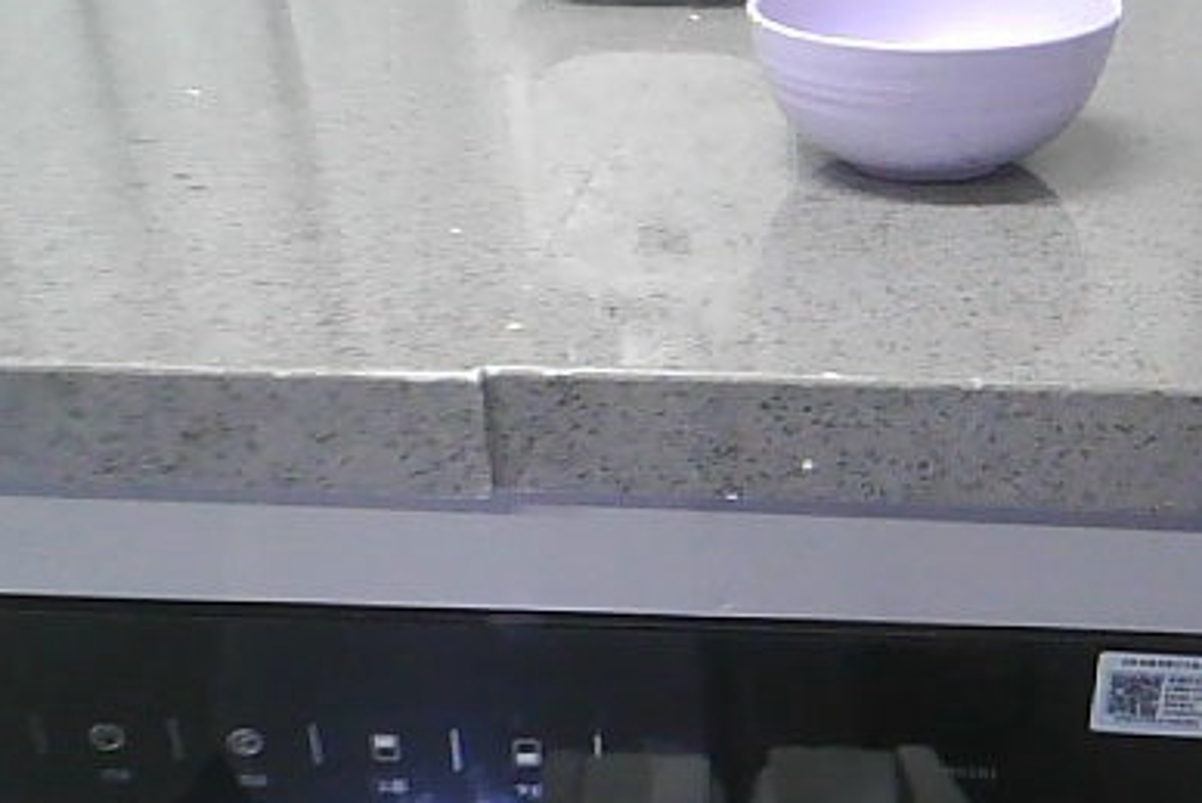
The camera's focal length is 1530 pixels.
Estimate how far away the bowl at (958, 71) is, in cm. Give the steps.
True size ~ 11.5 cm
Endpoints: (766, 71), (1098, 71)
Size in the image = 1098 - 766 = 332 px
Distance = focal length * true size / size in the image = 1530 * 11.5 / 332 = 53.0 cm
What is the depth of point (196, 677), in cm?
50.5
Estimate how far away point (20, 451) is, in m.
0.45
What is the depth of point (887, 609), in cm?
47.0
